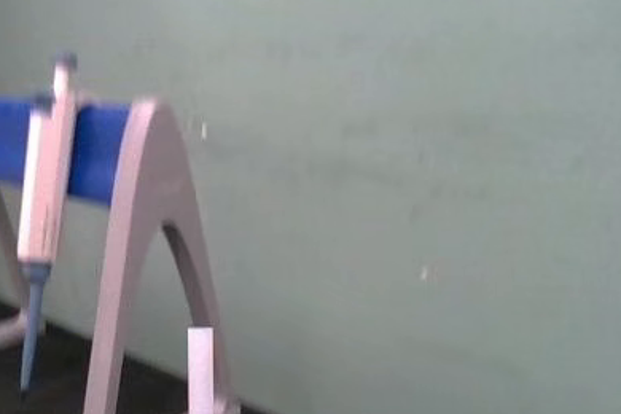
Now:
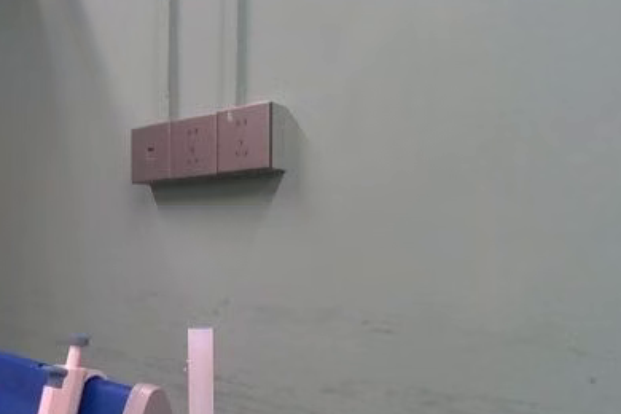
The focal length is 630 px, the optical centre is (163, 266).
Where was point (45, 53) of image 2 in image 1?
out of view
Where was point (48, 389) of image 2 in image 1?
[36, 119]
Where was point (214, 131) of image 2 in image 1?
out of view
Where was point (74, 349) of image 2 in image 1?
[60, 71]
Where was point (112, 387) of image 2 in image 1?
[108, 115]
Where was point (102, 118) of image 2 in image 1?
out of view
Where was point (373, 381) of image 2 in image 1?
[399, 114]
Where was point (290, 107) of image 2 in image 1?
out of view
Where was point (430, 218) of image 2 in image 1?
out of view
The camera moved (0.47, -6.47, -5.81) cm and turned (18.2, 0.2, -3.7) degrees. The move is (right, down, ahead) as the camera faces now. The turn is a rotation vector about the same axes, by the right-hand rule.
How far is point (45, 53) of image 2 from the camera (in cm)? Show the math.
Same point in image 1: out of view, so can't triangulate
Depth by eye ~ 118.5 cm
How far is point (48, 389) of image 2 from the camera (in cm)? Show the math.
Same point in image 1: (36, 119)
Lens distortion: small
Corrected for the turn = (36, 119) rotated by (-18.2, -0.2, 3.7) degrees = (40, 314)
Disparity in y = 314 - 389 = -75 px
Pixels from centre = 314 - 266 = 48 px
Depth = (focal length * move down - pixels from centre * move ahead) / disparity = (630 * (-6.47) - 48 * (-5.81)) / (-75) = (-4076.1 - (-278.88)) / (-75) = -3797.22 / (-75) = 50.6 cm
